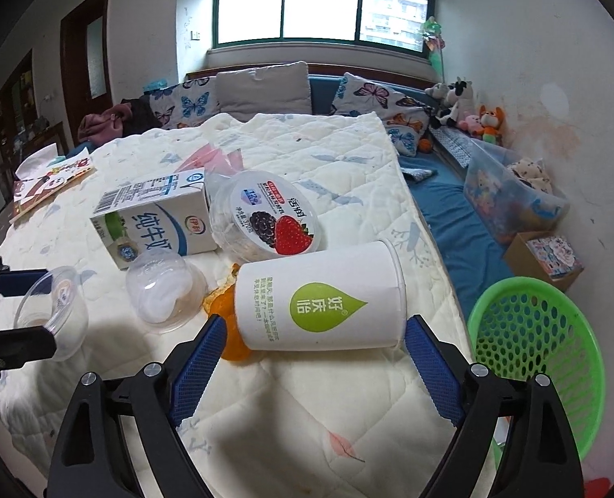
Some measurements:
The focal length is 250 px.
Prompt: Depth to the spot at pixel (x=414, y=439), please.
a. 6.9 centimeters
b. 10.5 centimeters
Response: b. 10.5 centimeters

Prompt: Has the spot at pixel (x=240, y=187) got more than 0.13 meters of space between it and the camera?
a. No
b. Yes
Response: b. Yes

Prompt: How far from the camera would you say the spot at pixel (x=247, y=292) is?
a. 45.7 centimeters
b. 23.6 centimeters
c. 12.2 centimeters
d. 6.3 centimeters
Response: c. 12.2 centimeters

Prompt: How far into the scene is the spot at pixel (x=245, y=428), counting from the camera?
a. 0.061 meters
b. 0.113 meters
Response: b. 0.113 meters

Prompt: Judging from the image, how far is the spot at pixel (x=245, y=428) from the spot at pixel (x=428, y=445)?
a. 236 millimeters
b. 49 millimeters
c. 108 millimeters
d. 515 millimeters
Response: c. 108 millimeters

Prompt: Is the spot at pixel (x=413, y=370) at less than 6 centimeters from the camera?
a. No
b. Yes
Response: a. No

